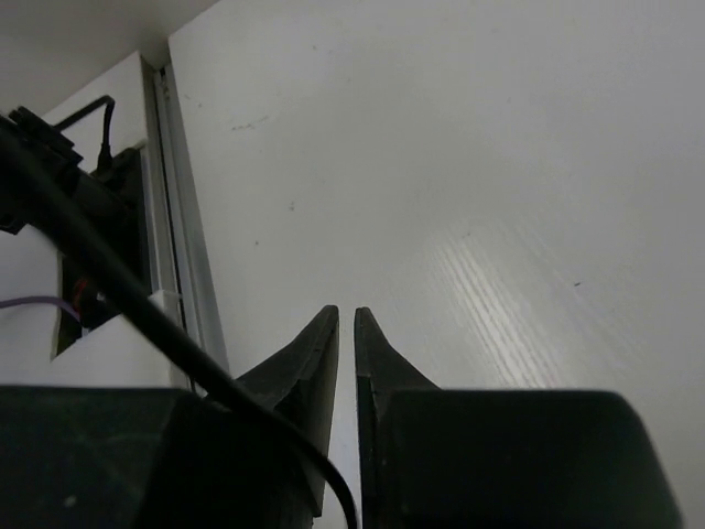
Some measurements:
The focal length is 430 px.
distance from camera to the surface at (382, 284) ... 11.7 inches
farther target (the surface at (574, 105), the surface at (268, 196)) ... the surface at (268, 196)
line length the surface at (268, 196) to the surface at (137, 225) ... 5.5 inches
nearer the camera, the surface at (306, 245) or the surface at (137, 225) ... the surface at (306, 245)
direct distance the surface at (574, 105)–the surface at (234, 187) ... 11.5 inches
range to the surface at (143, 354) ... 13.3 inches
